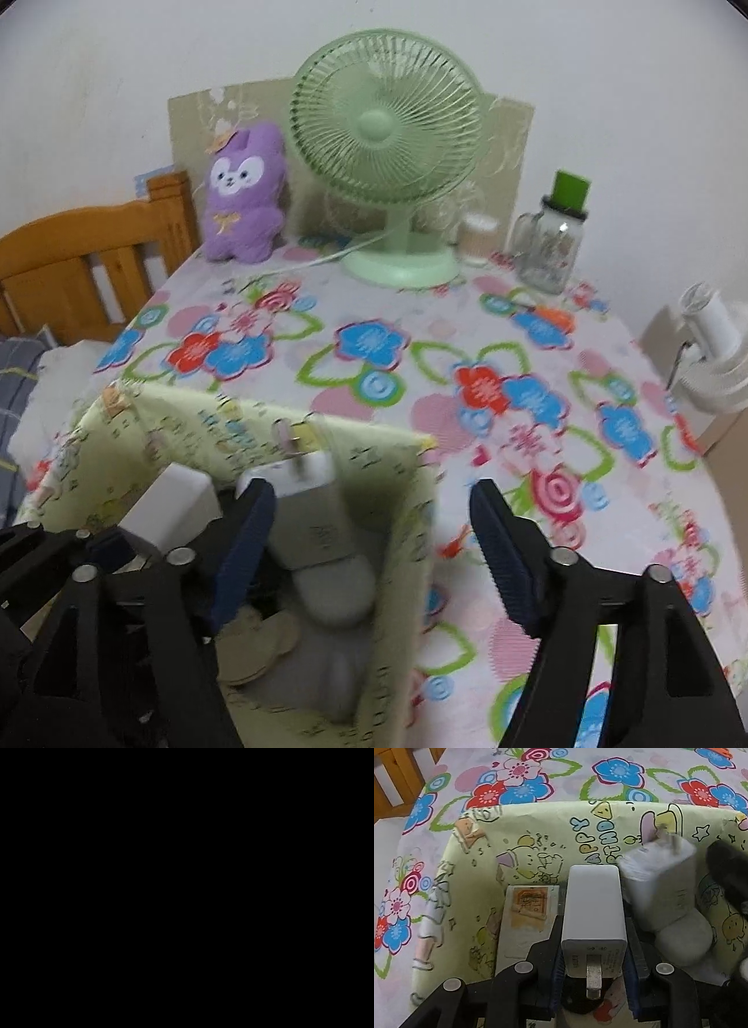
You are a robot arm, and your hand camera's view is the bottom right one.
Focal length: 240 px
The vector from the flowered tablecloth at (x=627, y=773) to the round cartoon disc at (x=608, y=1020) has a length of thirty-one centimetres.
The Euclidean distance from the orange label at (x=529, y=906) to the yellow cartoon-print box at (x=588, y=820) measures eight centimetres.
Out of the white plug adapter at (x=592, y=916) and the round cartoon disc at (x=608, y=1020), the one further from the camera is the round cartoon disc.
